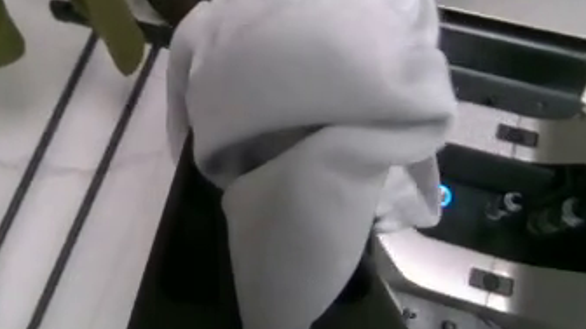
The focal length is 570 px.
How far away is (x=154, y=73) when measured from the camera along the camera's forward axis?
3.769 feet

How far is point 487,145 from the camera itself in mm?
426

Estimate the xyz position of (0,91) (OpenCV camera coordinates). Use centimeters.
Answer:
(-63.2, -15.8, 113.8)

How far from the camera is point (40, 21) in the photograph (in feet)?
3.88

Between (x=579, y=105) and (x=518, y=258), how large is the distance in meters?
0.12

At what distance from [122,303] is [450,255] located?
30.11 inches

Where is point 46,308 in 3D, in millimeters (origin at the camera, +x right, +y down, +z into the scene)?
(-463, 275, 1014)

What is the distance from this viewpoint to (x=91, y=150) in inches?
43.48

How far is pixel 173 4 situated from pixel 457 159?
2.539 feet

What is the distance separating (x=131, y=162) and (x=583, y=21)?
85.2cm

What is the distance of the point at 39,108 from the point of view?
3.699 ft

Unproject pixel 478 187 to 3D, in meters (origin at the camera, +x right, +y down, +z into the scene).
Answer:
(0.129, 0.016, 0.433)

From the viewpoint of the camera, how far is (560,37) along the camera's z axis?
16.99 inches

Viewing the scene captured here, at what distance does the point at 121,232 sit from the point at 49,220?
0.493 feet

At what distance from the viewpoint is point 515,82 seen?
1.459ft

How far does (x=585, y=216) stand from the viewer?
37.6 centimetres

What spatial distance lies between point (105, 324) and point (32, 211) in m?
0.27

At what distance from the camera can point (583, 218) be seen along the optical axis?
0.38 m

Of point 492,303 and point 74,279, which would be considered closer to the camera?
point 492,303

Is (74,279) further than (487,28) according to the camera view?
Yes
